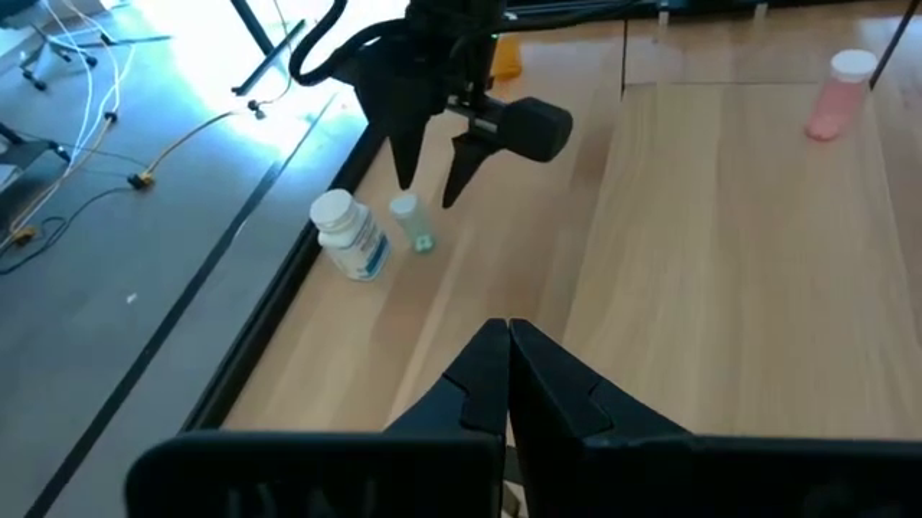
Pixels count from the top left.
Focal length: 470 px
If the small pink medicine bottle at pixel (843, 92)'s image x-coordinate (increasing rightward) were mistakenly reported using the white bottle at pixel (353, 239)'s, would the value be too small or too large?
too small
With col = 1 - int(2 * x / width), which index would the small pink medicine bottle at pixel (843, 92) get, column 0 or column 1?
column 0
